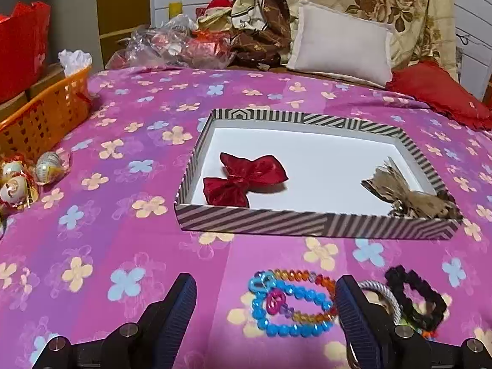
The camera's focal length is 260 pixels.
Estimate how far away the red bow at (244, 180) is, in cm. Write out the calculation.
Actual size ≈ 8.6 cm
Edges: (204, 178), (280, 182)
Apparent size = √((280 - 204)² + (182 - 178)²) = 76 px
Depth = focal length × actual size / apparent size = 260 × 8.6 / 76 = 29.4 cm
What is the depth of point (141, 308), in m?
0.199
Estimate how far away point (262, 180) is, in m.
0.297
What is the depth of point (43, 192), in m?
0.292
